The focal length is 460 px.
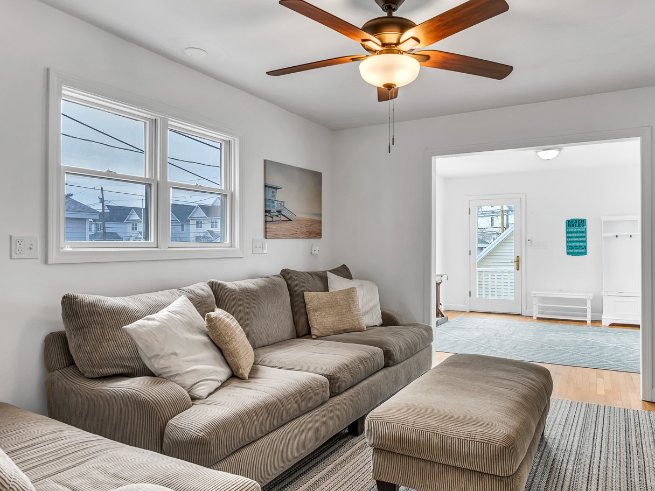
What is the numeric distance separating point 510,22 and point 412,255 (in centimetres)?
244

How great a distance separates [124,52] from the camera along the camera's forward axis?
297 cm

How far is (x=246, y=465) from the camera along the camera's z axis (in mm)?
2156

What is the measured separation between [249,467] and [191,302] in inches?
44.8

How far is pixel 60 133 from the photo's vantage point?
8.72 ft

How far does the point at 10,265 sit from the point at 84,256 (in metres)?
0.36

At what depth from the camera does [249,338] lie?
10.6 feet

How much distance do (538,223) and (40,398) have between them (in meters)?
6.91

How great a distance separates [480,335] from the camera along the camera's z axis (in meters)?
5.86

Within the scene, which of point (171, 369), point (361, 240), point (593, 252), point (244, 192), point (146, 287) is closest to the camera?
point (171, 369)

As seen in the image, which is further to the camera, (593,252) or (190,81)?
(593,252)

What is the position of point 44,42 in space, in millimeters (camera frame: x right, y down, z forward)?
(-1461, -1070, 2575)

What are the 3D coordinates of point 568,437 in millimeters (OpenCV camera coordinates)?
(1527, 1216, 2737)

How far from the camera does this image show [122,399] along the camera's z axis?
2178 millimetres

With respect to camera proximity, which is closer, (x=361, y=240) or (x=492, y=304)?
(x=361, y=240)

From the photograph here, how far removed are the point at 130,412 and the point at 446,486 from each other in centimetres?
142

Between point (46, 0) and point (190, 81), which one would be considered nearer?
point (46, 0)

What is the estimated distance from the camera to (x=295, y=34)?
2755 millimetres

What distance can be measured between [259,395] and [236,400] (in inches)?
4.8

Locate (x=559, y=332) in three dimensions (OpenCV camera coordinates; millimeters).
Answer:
(3212, 1196, 5945)

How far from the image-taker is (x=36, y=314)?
8.38 feet

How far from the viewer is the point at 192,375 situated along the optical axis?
7.87 ft

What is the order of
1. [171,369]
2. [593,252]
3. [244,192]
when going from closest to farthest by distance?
[171,369] < [244,192] < [593,252]
